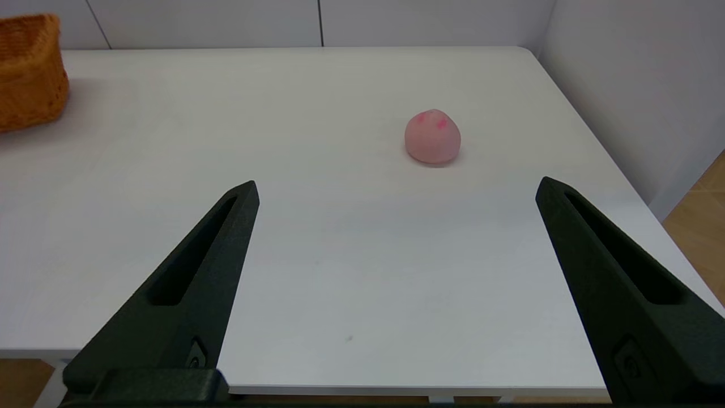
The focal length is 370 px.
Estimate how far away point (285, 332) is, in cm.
25.9
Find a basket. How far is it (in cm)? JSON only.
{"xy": [28, 68], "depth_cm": 41.6}
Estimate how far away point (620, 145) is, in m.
0.42
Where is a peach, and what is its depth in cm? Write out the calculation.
Position in the image: (431, 136)
Endpoints: (404, 137), (460, 137)
Size in the image = 460 - 404 = 56 px
Actual size: about 6.0 cm
Depth = focal length * actual size / size in the image = 370 * 6.0 / 56 = 39.6 cm
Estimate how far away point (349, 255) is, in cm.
30.9
